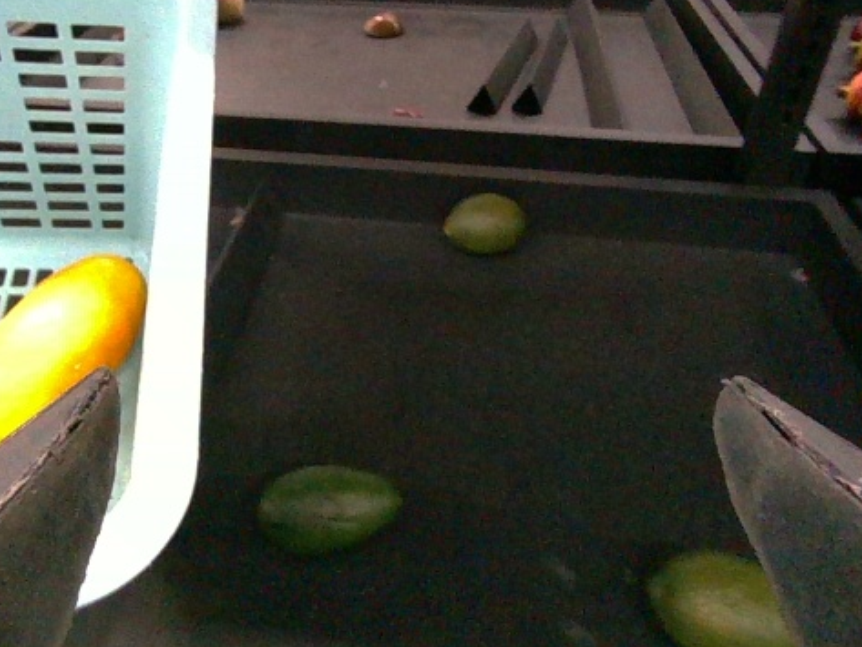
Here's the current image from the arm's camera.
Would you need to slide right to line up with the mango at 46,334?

No

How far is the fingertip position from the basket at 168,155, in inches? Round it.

8 in

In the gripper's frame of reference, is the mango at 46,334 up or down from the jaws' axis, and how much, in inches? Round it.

6 in down

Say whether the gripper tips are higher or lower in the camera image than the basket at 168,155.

Lower

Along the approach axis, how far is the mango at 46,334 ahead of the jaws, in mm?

200 mm

